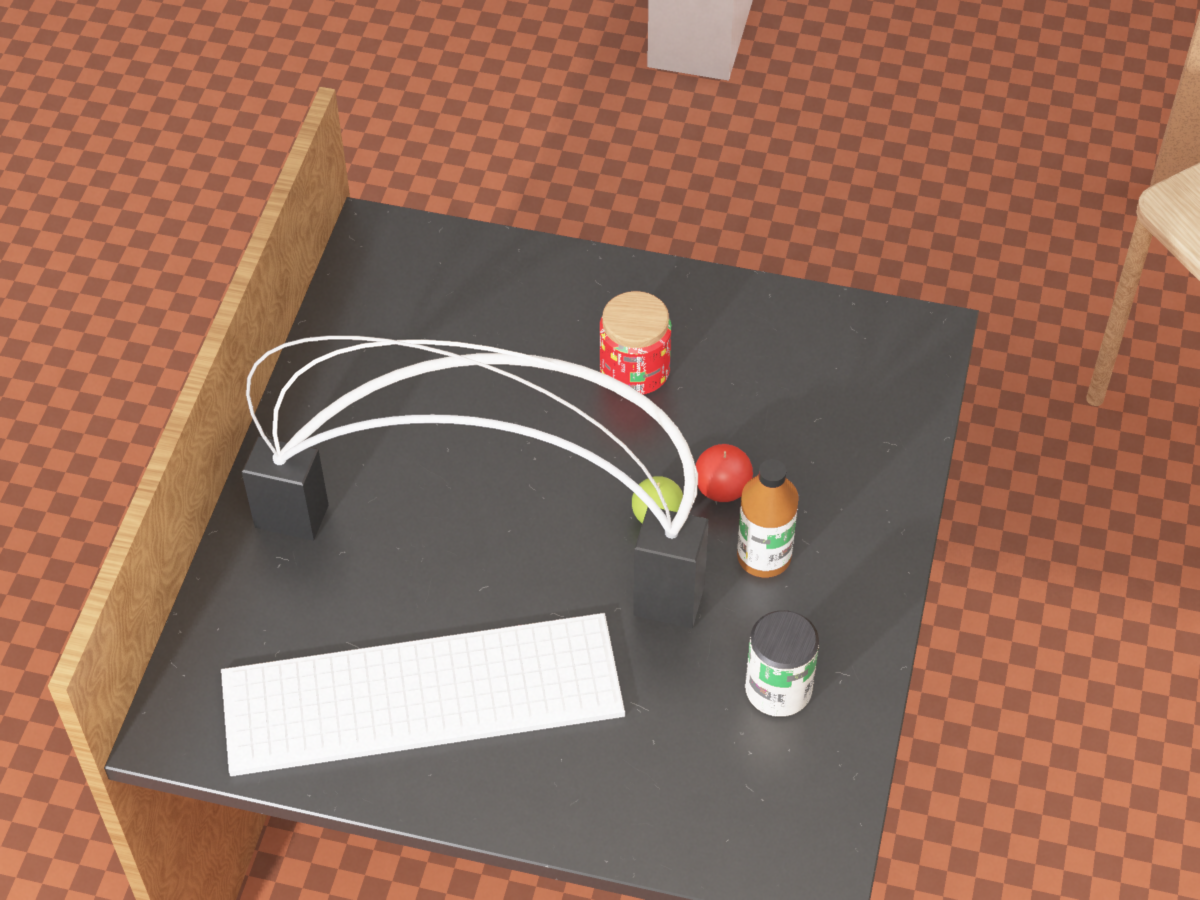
**Along the viewing direction, how far away is the bottle at (x=767, y=521) in metres?**
2.43

**Along the viewing direction, how far away is the spot at (x=298, y=744) in metres?**
2.37

**Along the viewing direction, how far away is the jar at (x=636, y=341) in metres?**
2.59

